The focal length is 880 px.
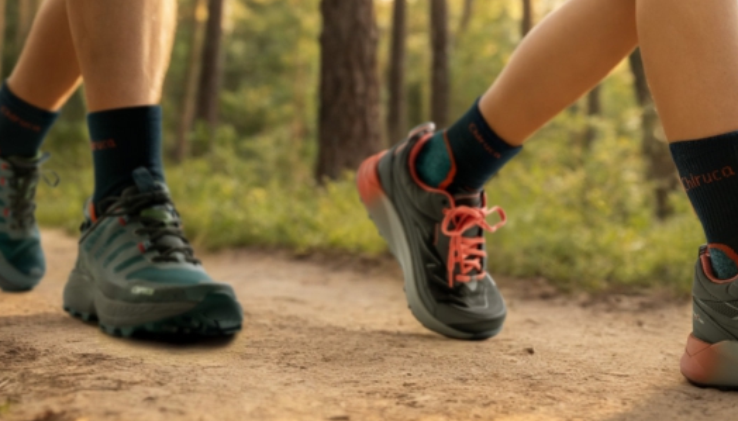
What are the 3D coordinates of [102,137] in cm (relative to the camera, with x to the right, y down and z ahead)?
(-63, -17, 210)

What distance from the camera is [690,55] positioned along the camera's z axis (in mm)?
1605

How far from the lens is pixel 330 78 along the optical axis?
8.33m

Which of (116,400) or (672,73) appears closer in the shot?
(116,400)

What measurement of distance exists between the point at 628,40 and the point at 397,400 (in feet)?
3.49

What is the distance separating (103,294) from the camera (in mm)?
2041

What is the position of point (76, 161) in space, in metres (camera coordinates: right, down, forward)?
(-5.88, -1.01, 18.05)

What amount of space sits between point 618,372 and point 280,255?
3.83 metres

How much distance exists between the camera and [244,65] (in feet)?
108

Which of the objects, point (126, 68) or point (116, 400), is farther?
point (126, 68)

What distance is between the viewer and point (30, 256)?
8.86 feet

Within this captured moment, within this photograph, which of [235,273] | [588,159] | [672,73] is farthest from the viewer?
[588,159]

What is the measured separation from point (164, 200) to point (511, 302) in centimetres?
186

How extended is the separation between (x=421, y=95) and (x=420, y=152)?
3331 cm

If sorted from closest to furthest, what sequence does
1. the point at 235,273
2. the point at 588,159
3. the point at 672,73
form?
the point at 672,73
the point at 235,273
the point at 588,159

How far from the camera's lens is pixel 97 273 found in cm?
209

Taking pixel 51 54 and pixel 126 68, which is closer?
pixel 126 68

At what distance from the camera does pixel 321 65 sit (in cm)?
852

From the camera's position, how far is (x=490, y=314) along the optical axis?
2.26 meters

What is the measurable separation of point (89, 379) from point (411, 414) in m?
0.54

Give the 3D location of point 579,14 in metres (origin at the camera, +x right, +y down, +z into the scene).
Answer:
(0.50, -0.46, 2.04)

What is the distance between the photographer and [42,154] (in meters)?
2.79

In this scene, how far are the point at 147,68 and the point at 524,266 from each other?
257 cm
